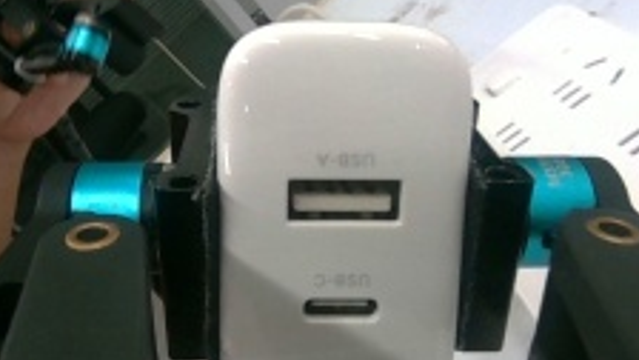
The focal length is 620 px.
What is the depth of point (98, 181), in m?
0.09
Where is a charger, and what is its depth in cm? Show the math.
Pixel: (346, 95)
Edges: (221, 225), (460, 225)
Span in the image = 460 − 221 = 239 px
True span ≈ 3.3 cm
Distance from the camera = focal length × true span / span in the image = 620 × 3.3 / 239 = 8.6 cm
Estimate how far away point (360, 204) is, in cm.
8.6
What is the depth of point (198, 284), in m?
0.09
